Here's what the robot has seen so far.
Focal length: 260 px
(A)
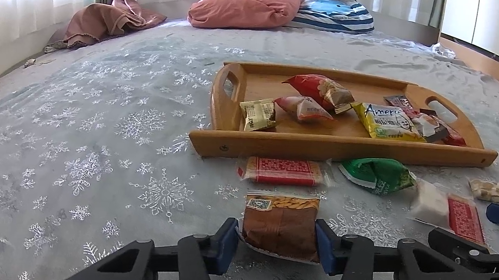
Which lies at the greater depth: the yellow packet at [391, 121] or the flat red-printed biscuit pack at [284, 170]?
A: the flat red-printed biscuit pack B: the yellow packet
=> B
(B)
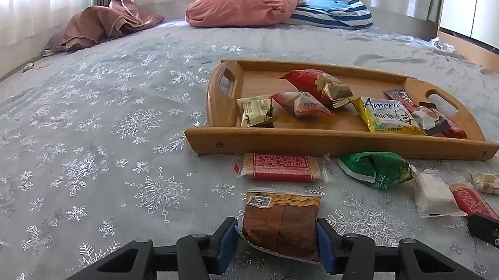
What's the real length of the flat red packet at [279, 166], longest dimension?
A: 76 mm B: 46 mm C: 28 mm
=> A
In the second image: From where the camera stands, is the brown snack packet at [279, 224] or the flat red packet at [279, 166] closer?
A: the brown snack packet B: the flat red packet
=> A
